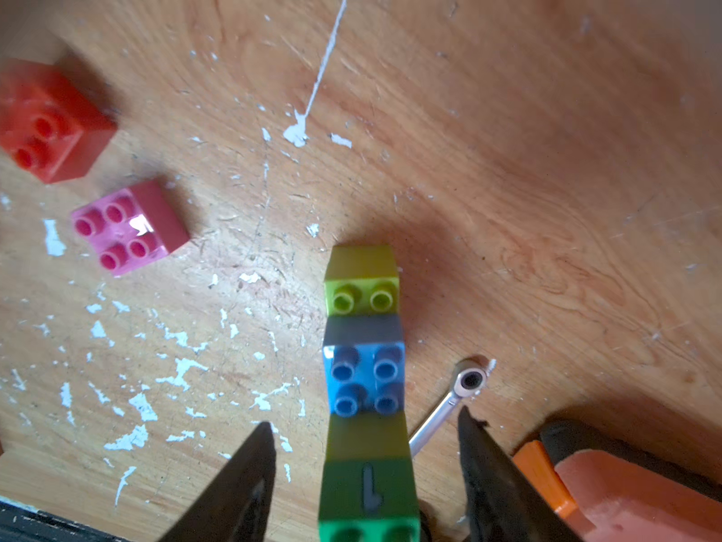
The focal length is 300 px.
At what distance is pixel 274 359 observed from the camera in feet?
0.624

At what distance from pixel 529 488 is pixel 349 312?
0.262 feet

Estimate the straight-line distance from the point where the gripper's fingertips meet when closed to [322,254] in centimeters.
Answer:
9.1

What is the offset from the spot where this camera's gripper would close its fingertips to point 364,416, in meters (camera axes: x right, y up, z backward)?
(-0.002, -0.005, -0.027)

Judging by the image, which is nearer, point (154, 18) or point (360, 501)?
point (360, 501)

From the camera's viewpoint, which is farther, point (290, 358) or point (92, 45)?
point (290, 358)

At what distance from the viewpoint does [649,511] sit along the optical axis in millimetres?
157

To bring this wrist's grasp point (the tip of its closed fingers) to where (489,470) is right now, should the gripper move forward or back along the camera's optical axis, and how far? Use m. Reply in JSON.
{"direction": "back", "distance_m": 0.019}

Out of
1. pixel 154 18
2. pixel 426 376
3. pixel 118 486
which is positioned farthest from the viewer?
pixel 118 486

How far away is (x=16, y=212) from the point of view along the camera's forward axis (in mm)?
158

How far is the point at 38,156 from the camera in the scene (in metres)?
0.124

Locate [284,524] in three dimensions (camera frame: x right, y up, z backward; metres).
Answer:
(-0.063, -0.194, -0.255)

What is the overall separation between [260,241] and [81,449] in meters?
0.207

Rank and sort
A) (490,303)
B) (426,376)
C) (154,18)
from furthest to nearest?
(426,376) → (490,303) → (154,18)

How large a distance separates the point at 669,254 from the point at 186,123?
0.252 m

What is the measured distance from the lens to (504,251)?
160 mm

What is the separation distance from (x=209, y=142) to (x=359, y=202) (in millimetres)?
74

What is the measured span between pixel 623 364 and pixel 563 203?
0.371 ft

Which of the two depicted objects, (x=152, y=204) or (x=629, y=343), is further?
(x=629, y=343)

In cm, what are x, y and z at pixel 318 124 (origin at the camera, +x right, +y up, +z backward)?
(-1.9, 6.3, -13.9)

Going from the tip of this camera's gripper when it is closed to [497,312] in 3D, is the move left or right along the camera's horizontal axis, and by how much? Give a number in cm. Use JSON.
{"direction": "right", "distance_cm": 7.6}

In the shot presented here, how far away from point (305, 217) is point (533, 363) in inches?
6.33

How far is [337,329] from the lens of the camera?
0.402ft

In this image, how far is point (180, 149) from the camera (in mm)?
144

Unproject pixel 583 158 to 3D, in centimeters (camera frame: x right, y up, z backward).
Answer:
(10.6, 5.0, -14.1)

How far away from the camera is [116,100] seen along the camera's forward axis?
5.37 inches

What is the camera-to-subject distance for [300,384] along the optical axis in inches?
7.78
